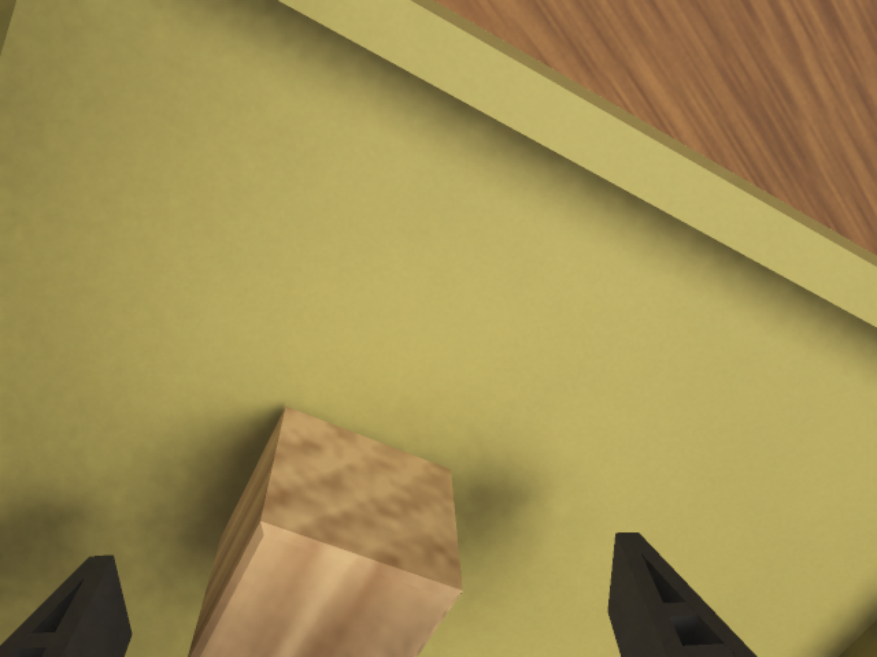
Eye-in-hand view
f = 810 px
What left-right shift would put the TCP in line with the surface at (572,424)? Tell me briefly.
Close to 33 mm to the right.
What about the tray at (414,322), within 20 mm of the jaw tips? Reply YES or NO.
NO
tcp to the surface at (535,345) along the approach axis, how far
Tell me briefly.
23 mm along the approach axis.
tcp to the surface at (572,424) along the approach axis, how far
Tell me briefly.
About 23 mm along the axis.
how to center the jaws on the block? left or right, up or down, how much
Tell me briefly.
Correction is 4 mm to the left and 11 mm up.
Per the end effector's camera, does it need to go up or down to point at the surface at (535,345)? Tell me briefly.
Go up.
